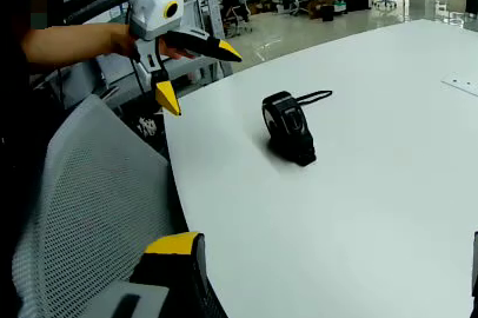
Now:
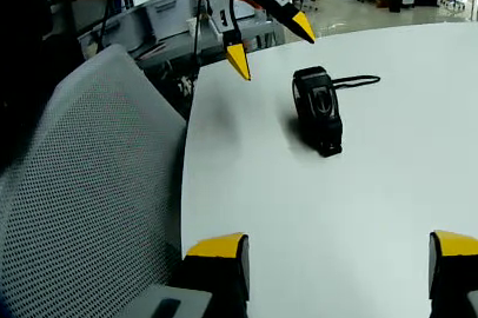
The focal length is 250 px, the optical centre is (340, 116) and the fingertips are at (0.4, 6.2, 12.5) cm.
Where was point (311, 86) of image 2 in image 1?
[282, 109]
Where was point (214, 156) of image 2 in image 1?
[206, 184]
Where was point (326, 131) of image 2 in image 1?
[300, 145]
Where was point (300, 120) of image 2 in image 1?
[273, 139]
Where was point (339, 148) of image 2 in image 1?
[314, 156]
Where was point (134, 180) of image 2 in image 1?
[140, 223]
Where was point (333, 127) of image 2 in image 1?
[306, 141]
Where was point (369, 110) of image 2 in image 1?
[330, 121]
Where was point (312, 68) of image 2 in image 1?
[278, 94]
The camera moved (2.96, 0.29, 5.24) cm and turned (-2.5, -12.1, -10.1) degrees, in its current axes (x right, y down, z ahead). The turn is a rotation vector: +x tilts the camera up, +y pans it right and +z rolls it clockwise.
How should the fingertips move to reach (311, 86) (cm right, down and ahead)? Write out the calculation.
Same point in image 1: (282, 109)
Lens distortion: small
Corrected for the turn = (282, 109) rotated by (2.5, 12.1, 10.1) degrees = (338, 93)
Disparity in x = 338 - 311 = 27 px
Pixels from centre = 338 - 340 = -2 px
Depth = (focal length · move right - pixels from centre · move ahead) / disparity = (250 · 2.96 - (-2) · 5.24) / 27 = (740 - (-10.48)) / 27 = 750.48 / 27 = 27.8 cm
Right of the camera = (x - centre x) · depth / focal length = (311 - 340) · 27.8 / 250 = -3.2 cm
Down from the camera = (y - centre y) · depth / focal length = (86 - 116) · 27.8 / 250 = -3.3 cm
From the fingertips = (right, down, depth) - fingertips = (-3.2, -3.3, 27.8) - (0.4, 6.2, 12.5) = (-3.6, -9.5, 15.3) cm
If I closed now, would that point be between the fingertips? no
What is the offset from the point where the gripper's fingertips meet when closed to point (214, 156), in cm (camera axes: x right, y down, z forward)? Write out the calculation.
Same point in image 1: (206, 184)
Lens distortion: too large to triangulate
Depth by eye ≈ 30.3 cm
Right of the camera ≈ -16.9 cm
Down from the camera ≈ 5.3 cm
From the fingertips = (right, down, depth) - fingertips = (-16.9, 5.3, 30.3) - (0.4, 6.2, 12.5) = (-17.3, -0.9, 17.8) cm
If I closed now, would that point be between the fingertips? no
